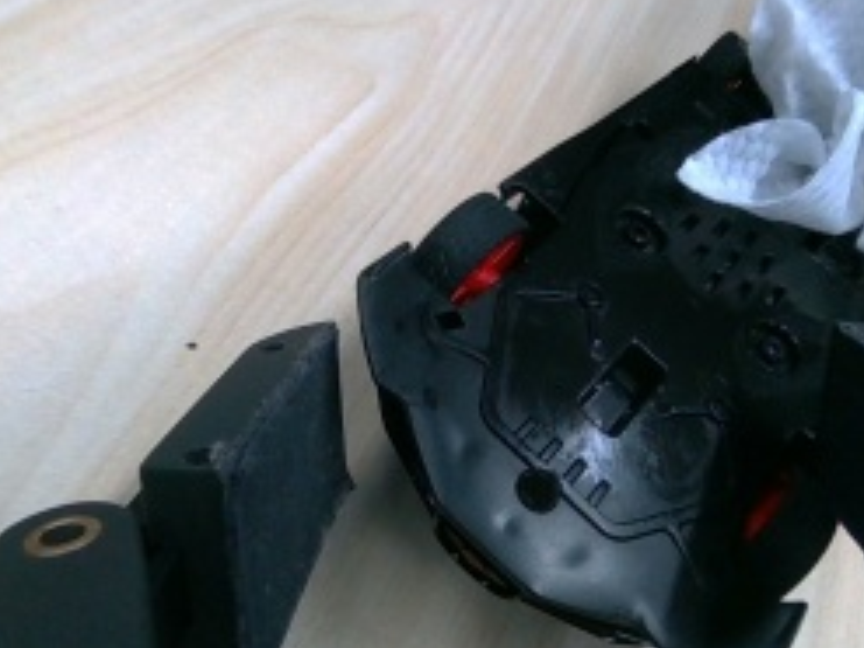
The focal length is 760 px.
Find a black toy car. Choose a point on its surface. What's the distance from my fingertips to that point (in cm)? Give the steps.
Where the fingertips would meet: at (579, 373), depth ≈ 11.4 cm
Black toy car: at (599, 324), depth ≈ 9.6 cm
Ahead = object depth − fingertip depth = 9.6 − 11.4 = -1.8 cm
Right of the fingertips ≈ 0.1 cm
Down from the fingertips ≈ -0.7 cm
Total distance = √(ahead² + right² + down²) = √((-1.8)² + 0.1² + (-0.7)²) = 1.9 cm
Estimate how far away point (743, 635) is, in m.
0.084
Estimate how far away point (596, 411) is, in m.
0.090
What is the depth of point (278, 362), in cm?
8.3
